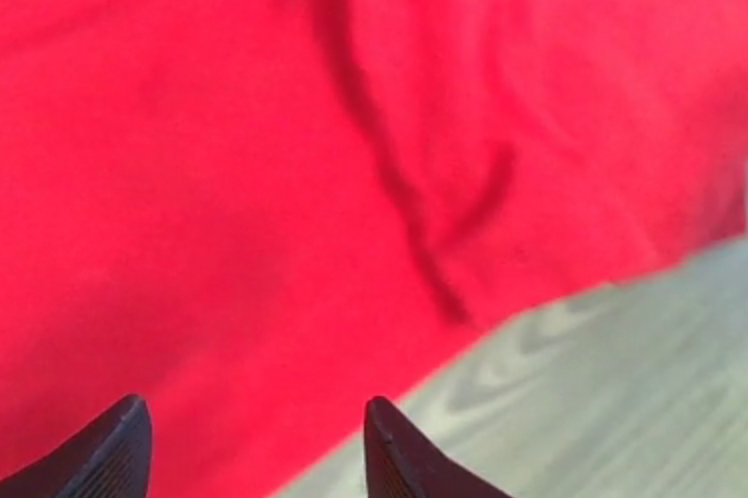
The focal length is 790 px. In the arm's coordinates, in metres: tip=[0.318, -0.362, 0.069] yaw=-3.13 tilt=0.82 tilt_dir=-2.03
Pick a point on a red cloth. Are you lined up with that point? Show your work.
Red cloth: at (37, 123)
Going straight down, the gripper lands at: (180, 365)
Gap right in the picture ≈ -0.030 m
Gap up in the picture ≈ 0.055 m
Picture right, in the arm's axes = (cos(yaw), sin(yaw)) = (cos(-3.13), sin(-3.13)) = (-1.000, -0.012)
Picture up, in the arm's axes = (-sin(yaw), cos(yaw)) = (0.012, -1.000)
Move = gap right * picture right + gap up * picture up = -0.030 * (-1.000, -0.012) + 0.055 * (0.012, -1.000) = (0.031, -0.055) m
Goal = tip + move = (0.318, -0.362) + (0.031, -0.055) = (0.349, -0.417) m
Length of the move = sqrt(0.031^2 + (-0.055)^2) = 0.063 m
Lined up (within 0.02 m)? 0.063 >= 0.02, so no
